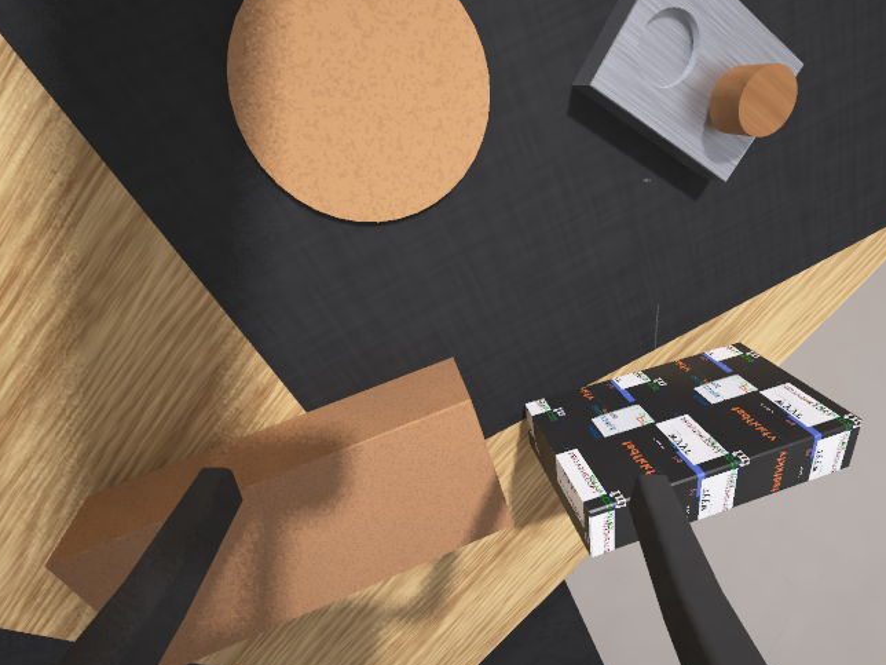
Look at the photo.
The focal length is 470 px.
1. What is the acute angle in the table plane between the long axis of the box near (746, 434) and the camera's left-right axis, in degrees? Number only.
10
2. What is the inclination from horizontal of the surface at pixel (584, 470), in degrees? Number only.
90
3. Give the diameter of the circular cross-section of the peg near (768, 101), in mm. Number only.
28
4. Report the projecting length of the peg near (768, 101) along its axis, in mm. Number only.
18
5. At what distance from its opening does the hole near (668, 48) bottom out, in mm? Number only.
4
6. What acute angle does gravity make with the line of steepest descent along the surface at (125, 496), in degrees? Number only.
0
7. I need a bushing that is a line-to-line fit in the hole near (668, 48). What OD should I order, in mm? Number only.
29
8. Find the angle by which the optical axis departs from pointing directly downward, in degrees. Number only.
30
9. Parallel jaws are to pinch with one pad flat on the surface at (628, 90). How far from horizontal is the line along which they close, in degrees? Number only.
90
